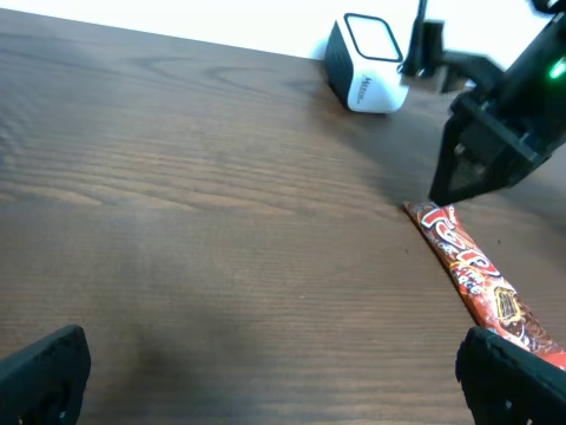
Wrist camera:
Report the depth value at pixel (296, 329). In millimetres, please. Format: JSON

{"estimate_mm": 261}

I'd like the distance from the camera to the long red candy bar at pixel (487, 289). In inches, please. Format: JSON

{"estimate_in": 12.2}

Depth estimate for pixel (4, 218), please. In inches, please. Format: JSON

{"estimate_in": 10.5}

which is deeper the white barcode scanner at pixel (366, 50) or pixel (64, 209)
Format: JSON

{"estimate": "white barcode scanner at pixel (366, 50)"}

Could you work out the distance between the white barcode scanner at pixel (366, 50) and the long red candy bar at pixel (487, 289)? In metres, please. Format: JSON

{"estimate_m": 0.323}

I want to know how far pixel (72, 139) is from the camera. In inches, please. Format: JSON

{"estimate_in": 13.5}

